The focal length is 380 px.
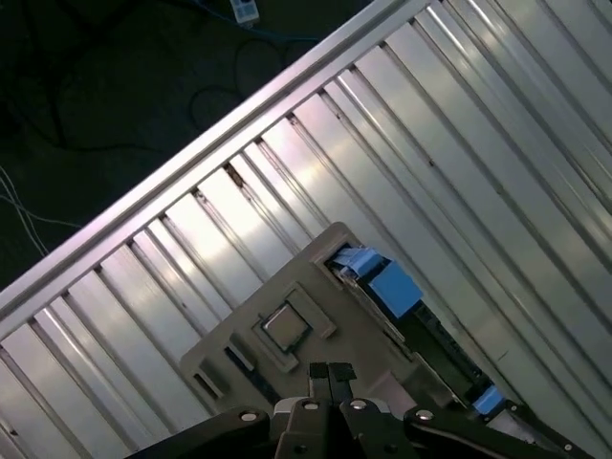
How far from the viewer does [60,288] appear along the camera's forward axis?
36.4 centimetres

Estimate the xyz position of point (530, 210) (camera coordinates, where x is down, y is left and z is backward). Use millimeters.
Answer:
(-23, -229, -381)

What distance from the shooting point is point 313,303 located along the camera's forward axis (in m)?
0.352

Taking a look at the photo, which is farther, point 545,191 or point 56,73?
point 56,73

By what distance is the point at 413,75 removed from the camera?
38.2 centimetres

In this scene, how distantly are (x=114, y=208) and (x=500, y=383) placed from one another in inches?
16.50

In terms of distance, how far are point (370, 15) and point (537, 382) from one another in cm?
40.5

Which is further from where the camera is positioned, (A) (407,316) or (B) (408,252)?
(B) (408,252)

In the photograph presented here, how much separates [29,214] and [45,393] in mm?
1053

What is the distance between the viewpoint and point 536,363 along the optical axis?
0.379 meters

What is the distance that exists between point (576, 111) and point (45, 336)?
57.7 cm

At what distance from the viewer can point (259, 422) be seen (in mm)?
106

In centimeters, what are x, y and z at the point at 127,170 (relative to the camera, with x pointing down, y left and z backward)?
(-20.0, 55.6, -119.2)

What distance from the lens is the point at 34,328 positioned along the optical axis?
14.36 inches

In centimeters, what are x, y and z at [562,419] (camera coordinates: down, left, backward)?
(18.5, -25.9, -37.5)

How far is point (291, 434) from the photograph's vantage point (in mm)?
96

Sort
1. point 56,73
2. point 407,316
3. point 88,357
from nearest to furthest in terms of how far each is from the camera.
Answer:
point 407,316, point 88,357, point 56,73

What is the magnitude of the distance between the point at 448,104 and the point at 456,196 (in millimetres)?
94

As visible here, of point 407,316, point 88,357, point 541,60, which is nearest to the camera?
point 407,316

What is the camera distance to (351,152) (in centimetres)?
37.8

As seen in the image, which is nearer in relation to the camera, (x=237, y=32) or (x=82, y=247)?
(x=82, y=247)

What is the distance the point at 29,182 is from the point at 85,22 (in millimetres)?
538

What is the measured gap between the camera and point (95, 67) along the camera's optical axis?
1194 mm
